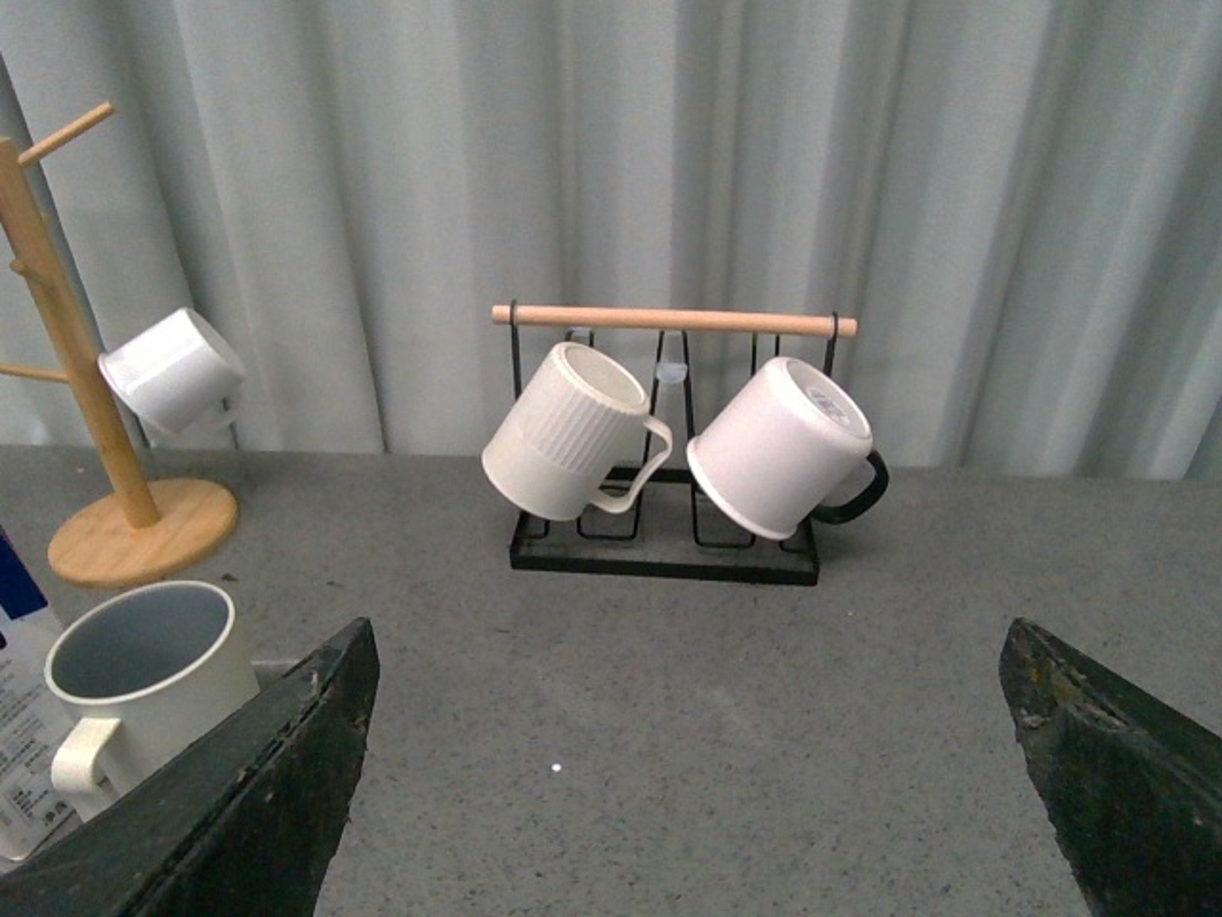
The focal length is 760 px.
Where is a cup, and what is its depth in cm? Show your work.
Pixel: (579, 415)
Edges: (534, 515), (628, 373)
Apparent size = sqrt((628 - 534)**2 + (515 - 373)**2) = 170 px
Actual size ~ 11.9 cm
Distance from the camera = focal length * actual size / apparent size = 760 * 11.9 / 170 = 53.2 cm
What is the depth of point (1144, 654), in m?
0.49
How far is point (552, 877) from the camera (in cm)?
36.2
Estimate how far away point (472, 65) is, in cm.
53.9
